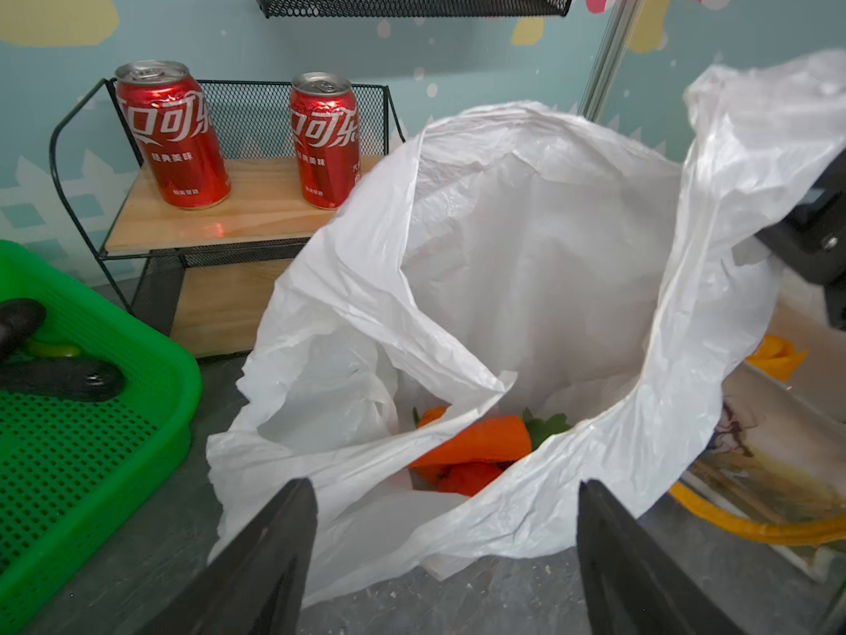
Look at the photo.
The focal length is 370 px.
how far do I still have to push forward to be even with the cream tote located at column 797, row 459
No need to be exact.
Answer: Approx. 6 inches.
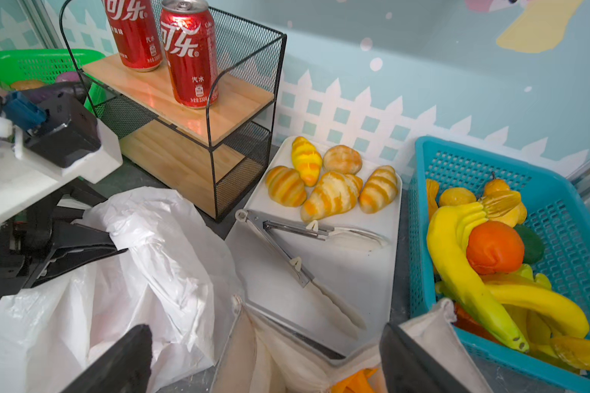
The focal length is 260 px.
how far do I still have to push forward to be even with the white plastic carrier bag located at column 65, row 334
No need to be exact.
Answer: Approx. 3 inches.
